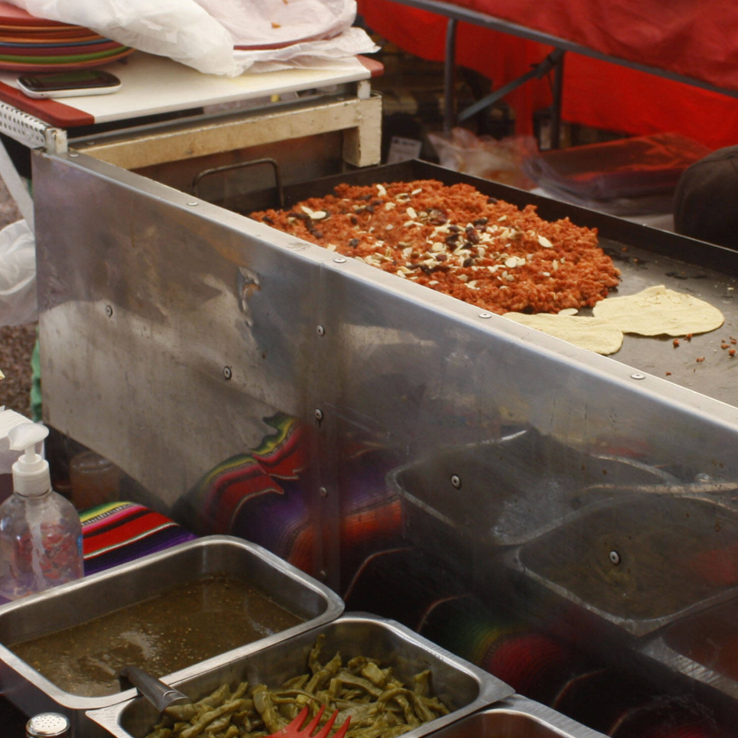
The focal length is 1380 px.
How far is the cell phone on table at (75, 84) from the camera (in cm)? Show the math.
Edge pixels: (21, 85), (120, 80)
Actual span ≈ 16.7 cm
Span in the image = √((120 − 21)² + (85 − 80)²) = 99 px
Distance from the camera = focal length × actual span ÷ span in the image = 1380 × 16.7 ÷ 99 = 232.8 cm
